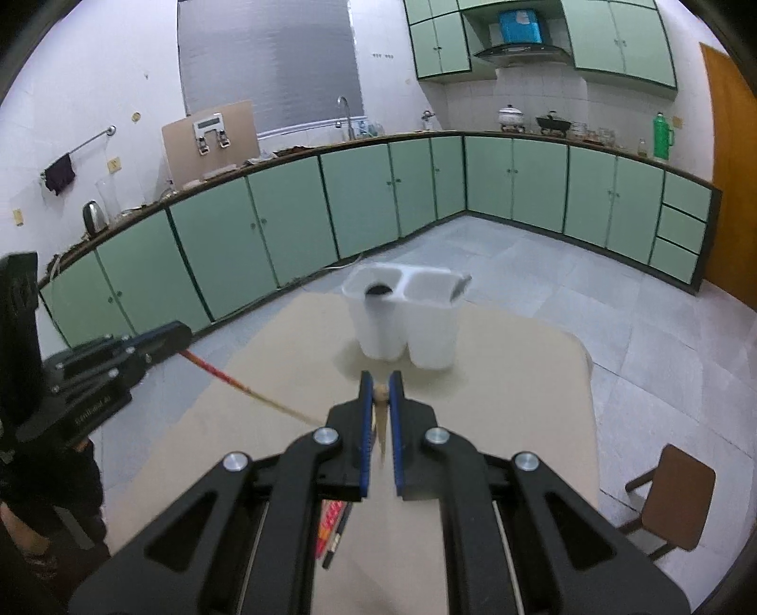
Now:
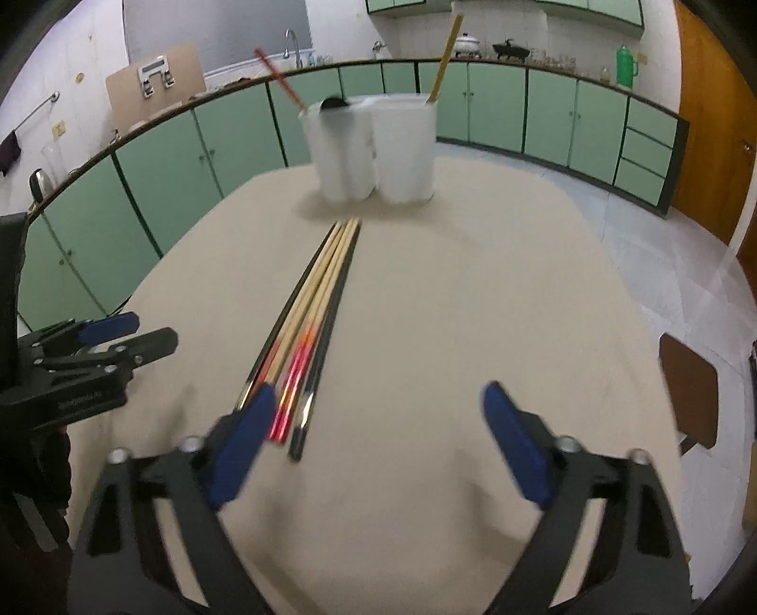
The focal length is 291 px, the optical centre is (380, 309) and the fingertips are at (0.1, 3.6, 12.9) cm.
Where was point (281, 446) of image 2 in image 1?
[317, 559]
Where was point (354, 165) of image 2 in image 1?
[389, 337]
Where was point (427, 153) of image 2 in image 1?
[449, 337]
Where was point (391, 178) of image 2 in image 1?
[418, 351]
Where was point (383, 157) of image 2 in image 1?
[413, 336]
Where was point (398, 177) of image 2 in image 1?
[424, 352]
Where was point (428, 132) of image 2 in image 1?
[450, 323]
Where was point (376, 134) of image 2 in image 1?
[409, 320]
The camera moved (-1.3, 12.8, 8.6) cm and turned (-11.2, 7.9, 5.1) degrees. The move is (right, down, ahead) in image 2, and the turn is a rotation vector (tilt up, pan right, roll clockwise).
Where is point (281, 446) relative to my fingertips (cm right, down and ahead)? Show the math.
In image 1: (317, 559)
Lens distortion: too large to triangulate
Estimated depth ≈ 14.9 cm
Right of the camera ≈ -5.8 cm
Down from the camera ≈ 8.0 cm
From the fingertips = (right, down, depth) - fingertips = (-5.8, 8.0, 14.9) - (0.1, 3.6, 12.9) = (-5.9, 4.4, 2.0) cm
Is that point where the fingertips would close? no
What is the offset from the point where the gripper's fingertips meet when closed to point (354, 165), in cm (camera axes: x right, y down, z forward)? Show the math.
In image 1: (389, 337)
Lens distortion: too large to triangulate
Estimated depth ≈ 30.4 cm
Right of the camera ≈ -2.9 cm
Down from the camera ≈ -16.5 cm
From the fingertips = (right, down, depth) - fingertips = (-2.9, -16.5, 30.4) - (0.1, 3.6, 12.9) = (-3.0, -20.1, 17.5) cm
Is that point where the fingertips would close? no
